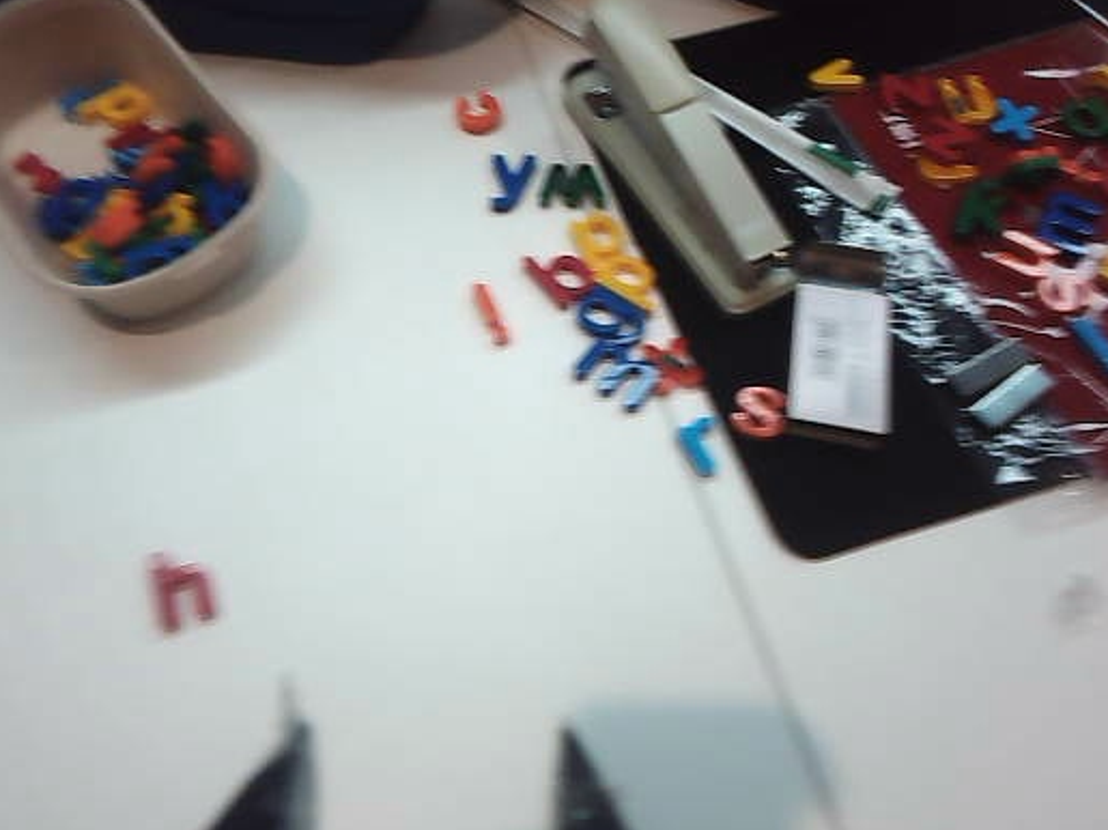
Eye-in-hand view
Can u tell how long the stapler is In the real world, the longest dimension of the stapler is about 5.9 in.
